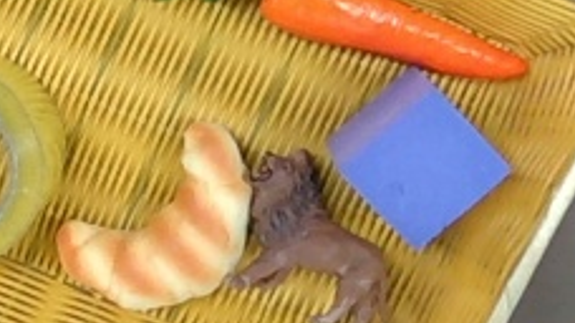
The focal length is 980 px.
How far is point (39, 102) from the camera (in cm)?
51.7
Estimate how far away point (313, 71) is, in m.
0.529
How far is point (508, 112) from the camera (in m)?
0.534
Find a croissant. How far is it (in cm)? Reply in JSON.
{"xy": [165, 235], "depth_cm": 51.8}
